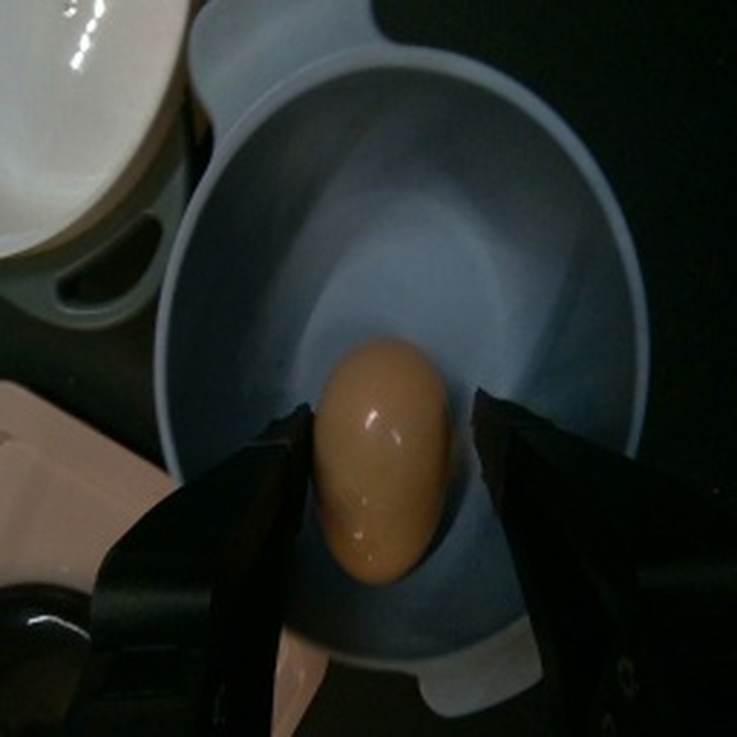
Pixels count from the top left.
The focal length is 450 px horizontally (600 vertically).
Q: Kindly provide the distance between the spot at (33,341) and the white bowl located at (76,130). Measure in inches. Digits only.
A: 2.4
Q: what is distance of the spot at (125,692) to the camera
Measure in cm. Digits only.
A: 6.7
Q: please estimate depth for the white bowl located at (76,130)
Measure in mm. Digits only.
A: 151
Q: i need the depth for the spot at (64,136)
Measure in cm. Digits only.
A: 15.1
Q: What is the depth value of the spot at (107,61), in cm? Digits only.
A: 14.8
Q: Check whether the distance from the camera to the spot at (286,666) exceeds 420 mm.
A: no
